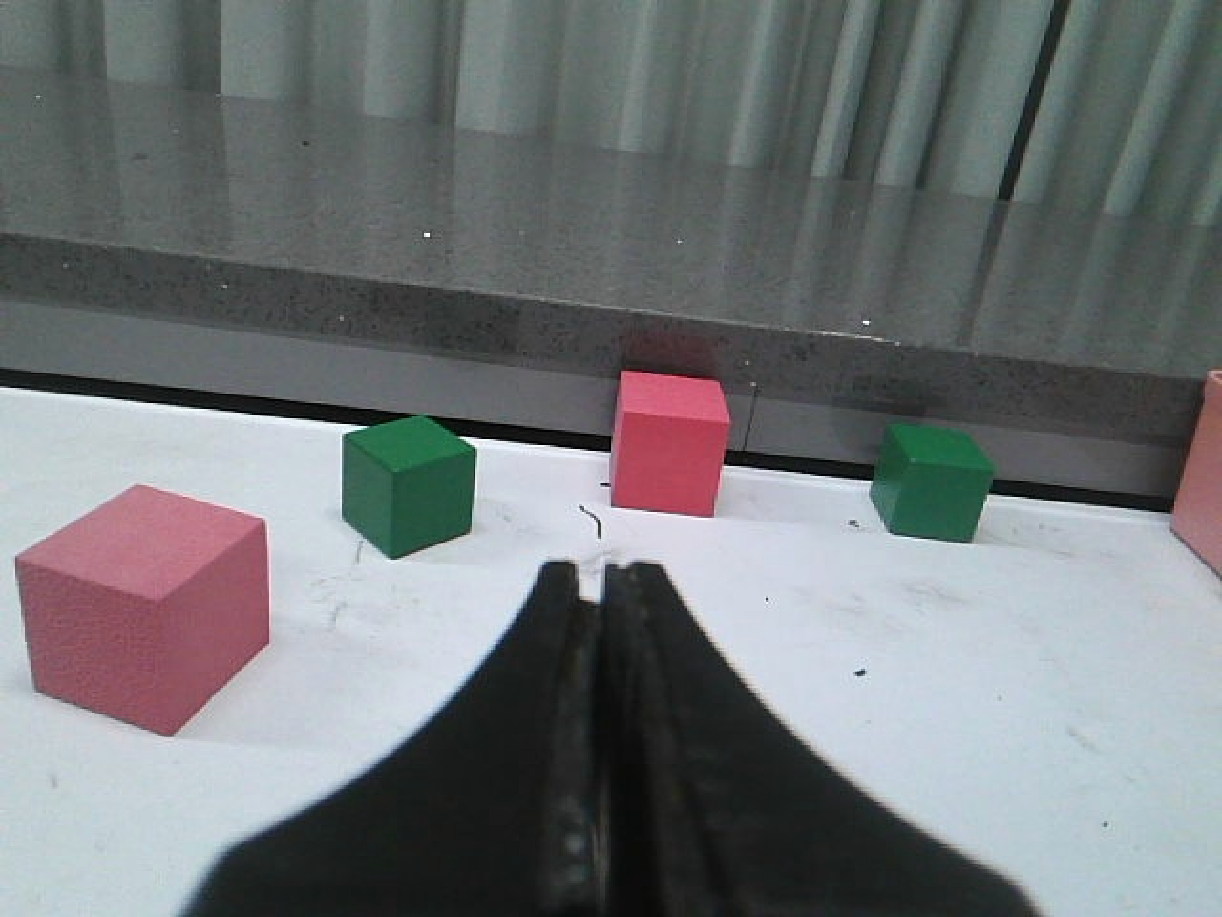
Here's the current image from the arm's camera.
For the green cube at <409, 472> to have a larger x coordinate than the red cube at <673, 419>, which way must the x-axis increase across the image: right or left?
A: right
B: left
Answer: B
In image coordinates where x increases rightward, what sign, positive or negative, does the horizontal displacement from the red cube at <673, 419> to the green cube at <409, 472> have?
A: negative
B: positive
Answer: A
